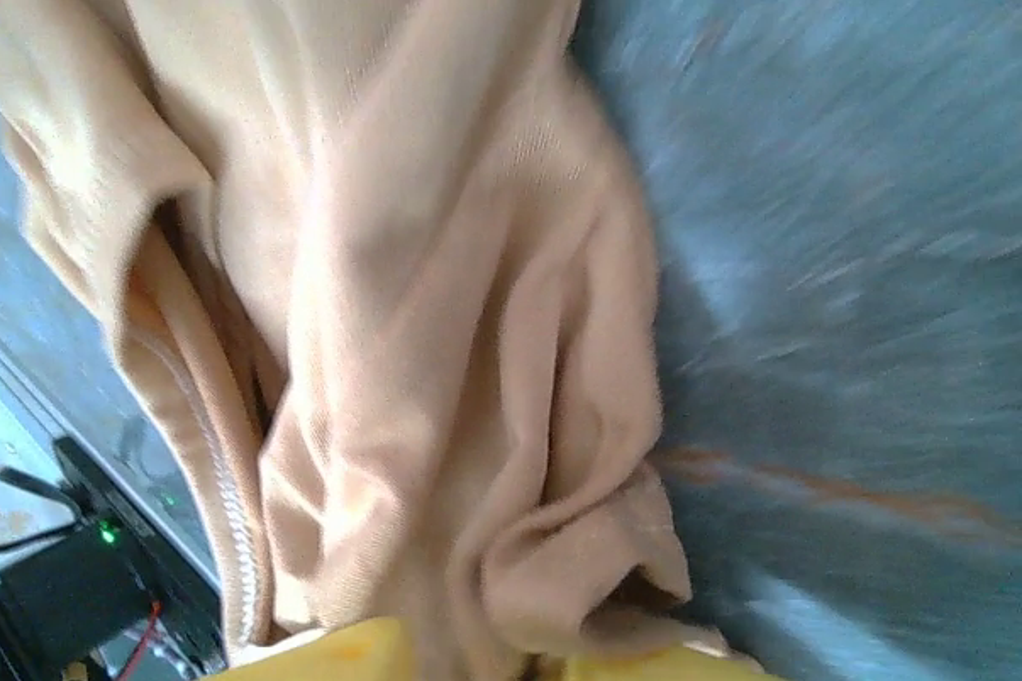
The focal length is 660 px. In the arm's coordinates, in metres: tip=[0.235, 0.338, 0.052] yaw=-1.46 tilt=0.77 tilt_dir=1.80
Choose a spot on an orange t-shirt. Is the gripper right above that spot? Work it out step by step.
Orange t-shirt: at (431, 253)
Going straight down, the gripper lands at: (489, 646)
Error right in the image: about -0.021 m
Error up in the image: about 0.050 m
Image right, in the arm's axes = (cos(yaw), sin(yaw)) = (cos(-1.46), sin(-1.46)) = (0.111, -0.994)
Image up, in the arm's axes = (-sin(yaw), cos(yaw)) = (0.994, 0.111)
Move = error right * image right + error up * image up = -0.021 * (0.111, -0.994) + 0.050 * (0.994, 0.111) = (0.047, 0.026) m
Goal = tip + move = (0.235, 0.338) + (0.047, 0.026) = (0.282, 0.364) m
Length of the move = sqrt(0.047^2 + 0.026^2) = 0.054 m
Lined up (within 0.02 m)? 0.054 >= 0.02, so no
